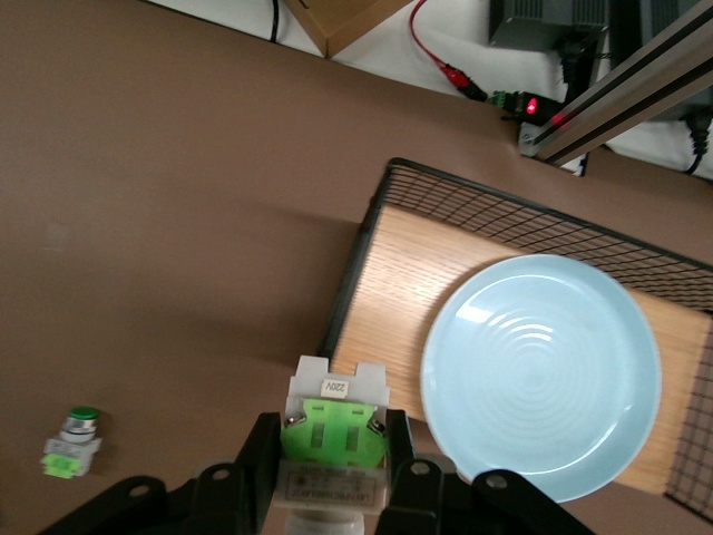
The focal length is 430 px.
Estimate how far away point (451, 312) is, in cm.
32.6
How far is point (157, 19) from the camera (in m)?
0.486
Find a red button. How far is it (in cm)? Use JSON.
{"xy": [333, 437], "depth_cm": 14.8}
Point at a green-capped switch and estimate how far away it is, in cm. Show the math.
Location: (74, 444)
Opposite edges: (58, 435), (95, 454)
Span in the image = √((95 - 58)² + (454 - 435)²) = 42 px
Actual span ≈ 4.1 cm
Distance = focal length × actual span / span in the image = 430 × 4.1 / 42 = 42.0 cm
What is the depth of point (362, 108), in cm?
49.9
